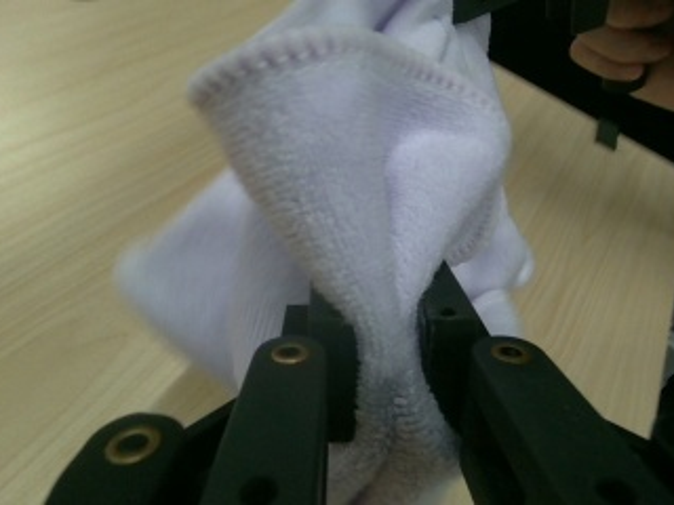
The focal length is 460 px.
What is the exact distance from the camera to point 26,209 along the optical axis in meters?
0.24

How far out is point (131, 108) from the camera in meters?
0.30

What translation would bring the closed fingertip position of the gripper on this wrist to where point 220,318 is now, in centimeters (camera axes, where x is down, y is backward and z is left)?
(1.7, -5.8, 5.2)

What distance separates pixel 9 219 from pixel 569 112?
464 millimetres

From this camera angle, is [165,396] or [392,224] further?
[165,396]

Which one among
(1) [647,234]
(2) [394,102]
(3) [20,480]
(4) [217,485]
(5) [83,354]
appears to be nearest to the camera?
(4) [217,485]

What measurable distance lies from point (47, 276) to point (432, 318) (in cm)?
20.8

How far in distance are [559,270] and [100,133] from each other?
309 mm

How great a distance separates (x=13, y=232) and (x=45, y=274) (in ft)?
0.10

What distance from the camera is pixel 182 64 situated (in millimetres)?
343

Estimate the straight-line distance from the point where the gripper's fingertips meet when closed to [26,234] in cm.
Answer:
20.1

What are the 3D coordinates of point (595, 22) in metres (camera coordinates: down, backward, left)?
(-0.109, -0.216, -0.122)

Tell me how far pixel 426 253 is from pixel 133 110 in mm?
275

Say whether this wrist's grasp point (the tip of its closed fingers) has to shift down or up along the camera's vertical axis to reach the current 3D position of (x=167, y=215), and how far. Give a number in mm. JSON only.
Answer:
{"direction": "up", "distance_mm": 28}

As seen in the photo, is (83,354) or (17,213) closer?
(83,354)

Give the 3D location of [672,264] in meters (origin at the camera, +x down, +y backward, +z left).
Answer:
(0.009, -0.339, -0.249)

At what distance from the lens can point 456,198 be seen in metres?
0.10

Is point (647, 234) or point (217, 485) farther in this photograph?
point (647, 234)

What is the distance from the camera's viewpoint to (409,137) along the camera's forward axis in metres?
0.10

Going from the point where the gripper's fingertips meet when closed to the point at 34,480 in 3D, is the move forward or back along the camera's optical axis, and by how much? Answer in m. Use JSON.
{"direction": "forward", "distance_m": 0.055}

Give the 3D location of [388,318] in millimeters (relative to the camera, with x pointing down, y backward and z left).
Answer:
(12, -85, -9)

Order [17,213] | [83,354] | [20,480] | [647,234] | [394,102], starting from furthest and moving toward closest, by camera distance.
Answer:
[647,234], [17,213], [83,354], [20,480], [394,102]

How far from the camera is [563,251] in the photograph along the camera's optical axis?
31.8cm

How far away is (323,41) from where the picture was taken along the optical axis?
79 millimetres

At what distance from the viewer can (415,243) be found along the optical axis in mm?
91

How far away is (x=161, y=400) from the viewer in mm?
197
